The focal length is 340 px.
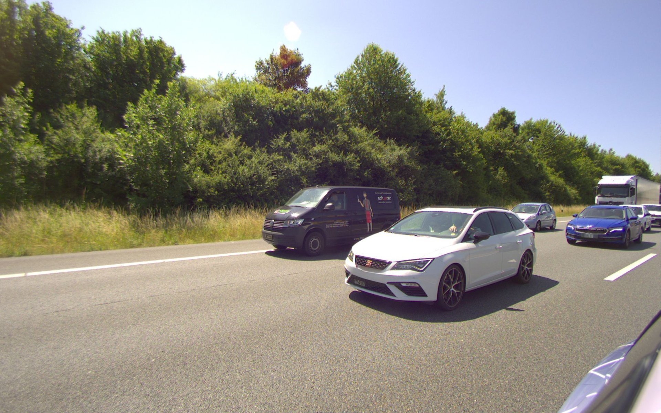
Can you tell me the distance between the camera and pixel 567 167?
5729 centimetres

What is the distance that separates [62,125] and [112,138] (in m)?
1.85

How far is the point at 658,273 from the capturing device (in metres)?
7.43

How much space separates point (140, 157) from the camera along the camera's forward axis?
1427 cm

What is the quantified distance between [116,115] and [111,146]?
4.62 metres

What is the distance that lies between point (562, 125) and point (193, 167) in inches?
2500

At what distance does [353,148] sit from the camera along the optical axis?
23153 mm

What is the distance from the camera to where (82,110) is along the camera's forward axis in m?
16.9

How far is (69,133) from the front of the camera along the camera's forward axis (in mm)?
14729

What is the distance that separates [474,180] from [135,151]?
32905 mm

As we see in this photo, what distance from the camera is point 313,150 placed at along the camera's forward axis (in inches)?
854

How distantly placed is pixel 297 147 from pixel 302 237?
12.5 meters

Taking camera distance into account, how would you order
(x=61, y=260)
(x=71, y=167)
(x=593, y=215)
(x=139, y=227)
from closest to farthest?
1. (x=61, y=260)
2. (x=139, y=227)
3. (x=593, y=215)
4. (x=71, y=167)

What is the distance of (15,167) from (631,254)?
21.8 meters

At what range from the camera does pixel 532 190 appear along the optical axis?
151 ft

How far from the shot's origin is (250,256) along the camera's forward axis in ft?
29.7

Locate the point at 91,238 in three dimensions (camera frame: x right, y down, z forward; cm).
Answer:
(-753, 110, 1095)

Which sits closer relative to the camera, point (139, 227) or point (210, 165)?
point (139, 227)

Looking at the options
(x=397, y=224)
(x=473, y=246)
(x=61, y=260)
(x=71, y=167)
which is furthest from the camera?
(x=71, y=167)

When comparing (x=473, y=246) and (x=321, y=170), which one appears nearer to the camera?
(x=473, y=246)

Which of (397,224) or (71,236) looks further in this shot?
(71,236)

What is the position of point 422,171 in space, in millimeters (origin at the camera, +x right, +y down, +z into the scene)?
(8251, -2535, 29113)

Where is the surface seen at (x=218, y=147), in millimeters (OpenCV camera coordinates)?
(-5941, -2926, 18877)
